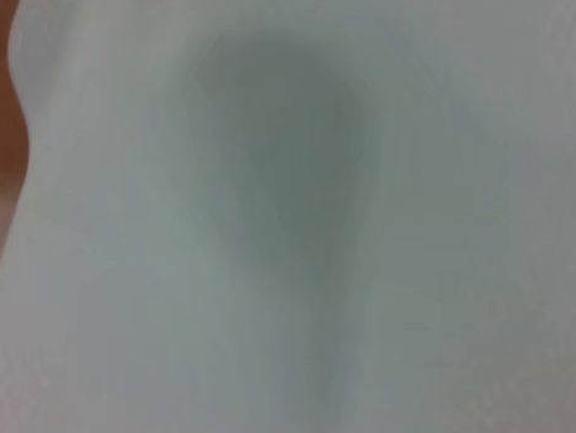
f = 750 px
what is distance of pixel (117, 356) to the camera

25.5 cm

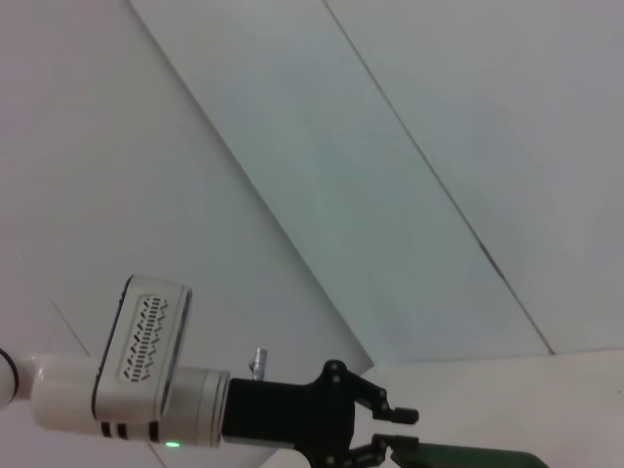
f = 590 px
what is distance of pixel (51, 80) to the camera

89.3 cm

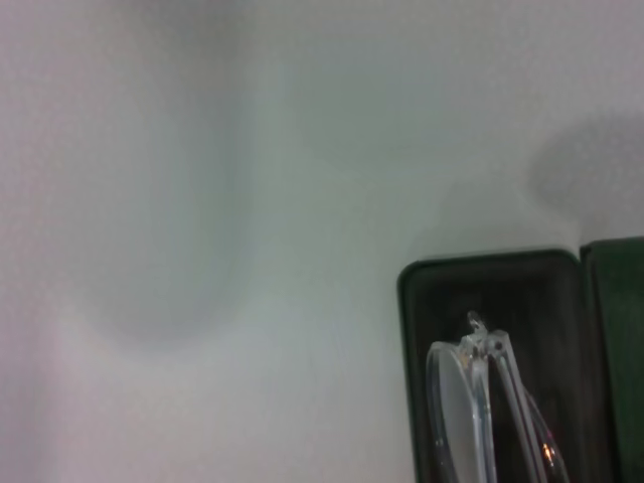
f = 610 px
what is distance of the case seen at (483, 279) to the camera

22.9 cm

